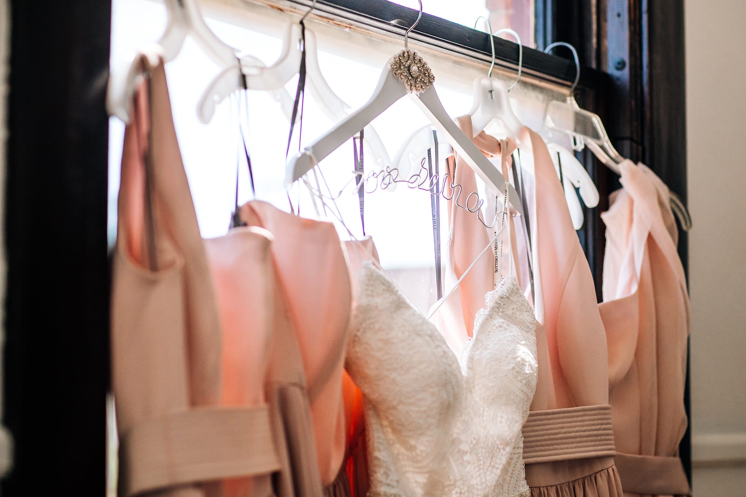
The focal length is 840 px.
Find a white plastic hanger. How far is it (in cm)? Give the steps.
Pixel: (593, 134)
Opposite edges: (544, 50), (686, 230)
Apparent size = √((686 − 544)² + (230 − 50)²) = 229 px
Real size ≈ 38.9 cm
Distance = focal length × real size ÷ apparent size = 840 × 38.9 ÷ 229 = 142.7 cm
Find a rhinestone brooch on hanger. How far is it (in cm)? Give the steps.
Pixel: (412, 71)
Opposite edges: (397, 54), (427, 88)
Apparent size = √((427 − 397)² + (88 − 54)²) = 45 px
Real size ≈ 6.3 cm
Distance = focal length × real size ÷ apparent size = 840 × 6.3 ÷ 45 = 117.6 cm
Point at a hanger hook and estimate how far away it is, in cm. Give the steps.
Pixel: (518, 54)
Opposite edges: (509, 27), (519, 82)
Apparent size = √((519 − 509)² + (82 − 27)²) = 56 px
Real size ≈ 9.1 cm
Distance = focal length × real size ÷ apparent size = 840 × 9.1 ÷ 56 = 136.5 cm
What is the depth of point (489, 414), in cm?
111.1
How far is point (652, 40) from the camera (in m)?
1.583
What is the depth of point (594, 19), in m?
1.635
